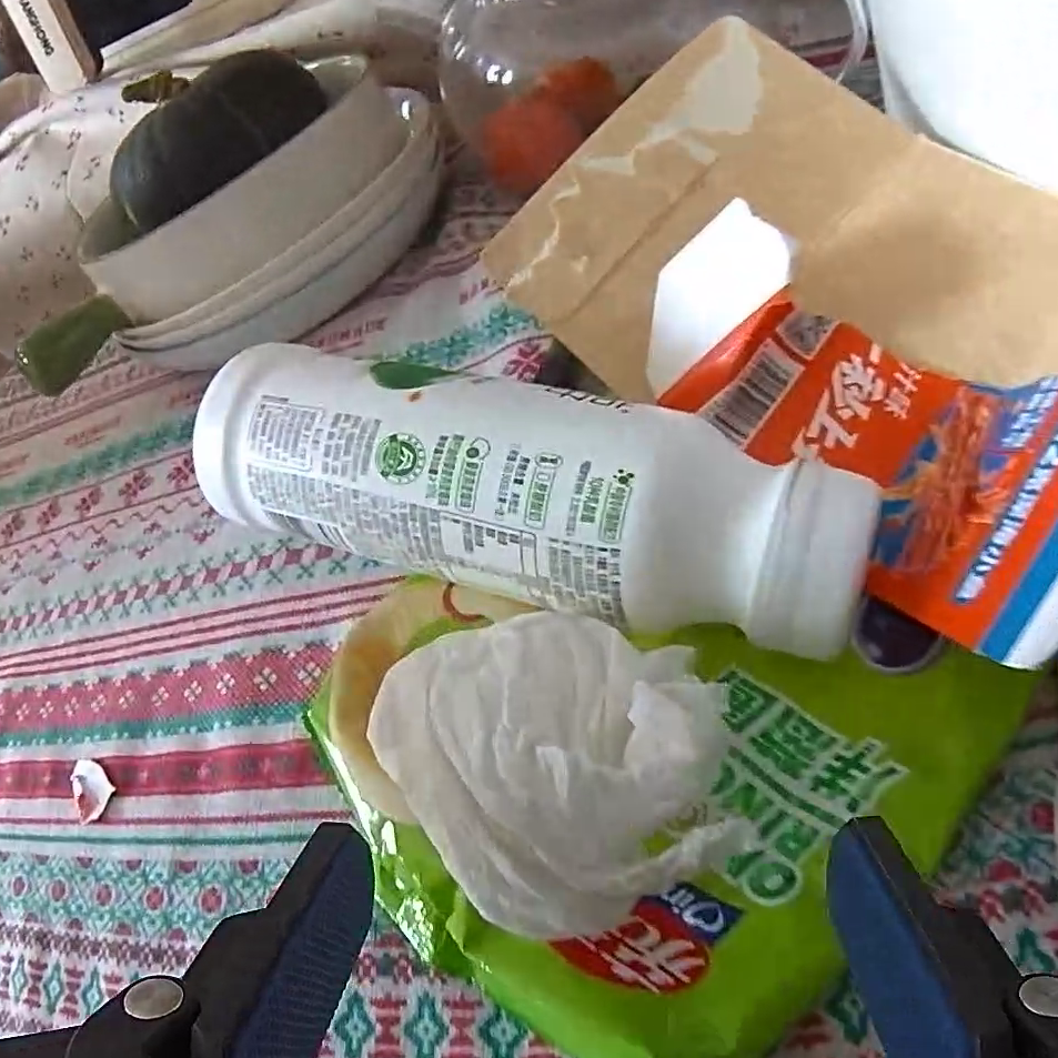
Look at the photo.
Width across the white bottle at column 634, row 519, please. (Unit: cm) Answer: 4.8cm
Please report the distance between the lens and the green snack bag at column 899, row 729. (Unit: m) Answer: 0.146m
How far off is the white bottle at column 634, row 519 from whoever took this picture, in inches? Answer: 6.0in
